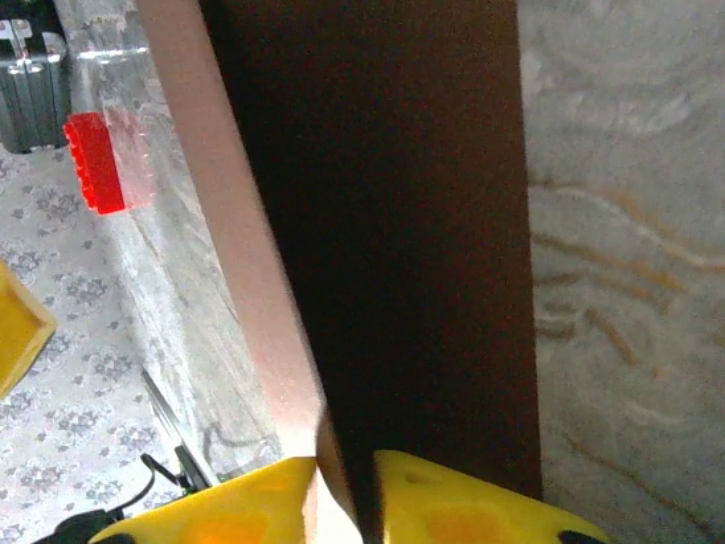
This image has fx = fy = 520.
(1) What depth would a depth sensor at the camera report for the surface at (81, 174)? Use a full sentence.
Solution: The surface at (81, 174) has a depth from the camera of 0.347 m.
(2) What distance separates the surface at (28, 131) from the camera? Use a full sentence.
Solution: The z-distance from the camera to the surface at (28, 131) is 0.461 m.
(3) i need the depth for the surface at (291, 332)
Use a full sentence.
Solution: The distance from the camera to the surface at (291, 332) is 0.095 m.
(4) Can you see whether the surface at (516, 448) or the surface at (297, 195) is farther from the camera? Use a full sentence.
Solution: Between the surface at (297, 195) and the surface at (516, 448), the one that lies farther from the camera is the surface at (297, 195).
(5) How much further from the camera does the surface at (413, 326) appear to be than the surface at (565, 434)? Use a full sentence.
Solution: Depth-wise, the surface at (413, 326) exceeds the surface at (565, 434) by 0.025 m.
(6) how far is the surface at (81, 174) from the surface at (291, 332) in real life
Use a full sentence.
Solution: From the surface at (291, 332) to the surface at (81, 174) it is 0.321 m.
